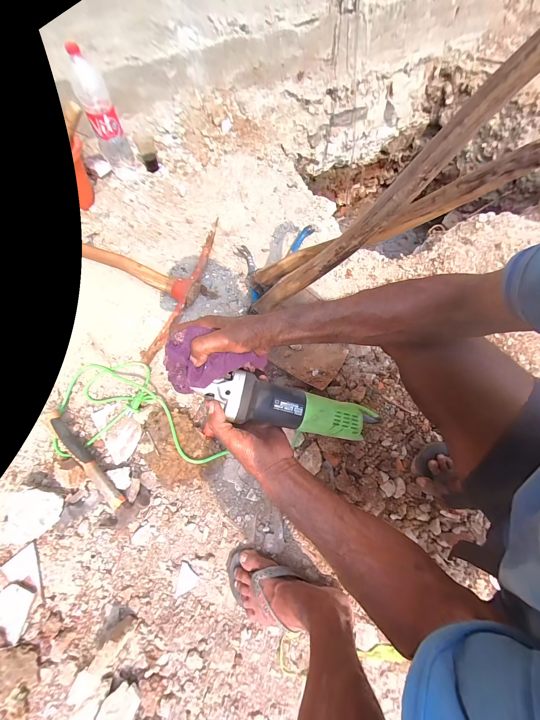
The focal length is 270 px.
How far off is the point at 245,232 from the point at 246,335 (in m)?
0.641

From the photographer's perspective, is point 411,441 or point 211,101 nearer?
point 411,441

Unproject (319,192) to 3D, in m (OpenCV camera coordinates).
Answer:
(0.321, -1.082, 1.755)

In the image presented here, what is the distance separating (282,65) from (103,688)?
1848mm

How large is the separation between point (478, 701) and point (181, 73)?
142.0 centimetres

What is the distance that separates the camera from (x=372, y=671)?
50.2 centimetres

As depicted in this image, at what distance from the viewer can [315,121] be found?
49.66 inches

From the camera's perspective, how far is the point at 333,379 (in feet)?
2.147

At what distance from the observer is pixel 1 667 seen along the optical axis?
1.778ft

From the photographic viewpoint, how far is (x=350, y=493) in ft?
1.861

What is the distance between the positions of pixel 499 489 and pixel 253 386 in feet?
1.228

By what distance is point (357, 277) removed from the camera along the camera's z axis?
84.4 centimetres

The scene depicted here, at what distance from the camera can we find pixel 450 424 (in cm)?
41.0

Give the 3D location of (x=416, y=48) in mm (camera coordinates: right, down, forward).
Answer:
(816, -1741, 1516)

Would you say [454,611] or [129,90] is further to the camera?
[129,90]

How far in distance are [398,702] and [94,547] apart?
672 millimetres

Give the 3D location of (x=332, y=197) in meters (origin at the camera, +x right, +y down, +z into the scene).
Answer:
(0.438, -1.130, 1.894)

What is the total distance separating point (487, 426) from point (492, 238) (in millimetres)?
814

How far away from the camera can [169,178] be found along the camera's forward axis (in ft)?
2.998

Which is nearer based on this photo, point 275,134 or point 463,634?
point 463,634

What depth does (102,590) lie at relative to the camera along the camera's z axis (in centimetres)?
59.0

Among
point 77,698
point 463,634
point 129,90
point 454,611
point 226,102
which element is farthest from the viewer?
point 226,102

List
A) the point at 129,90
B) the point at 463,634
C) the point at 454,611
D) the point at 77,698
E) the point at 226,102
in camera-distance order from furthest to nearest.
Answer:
the point at 226,102 > the point at 129,90 > the point at 77,698 > the point at 454,611 > the point at 463,634
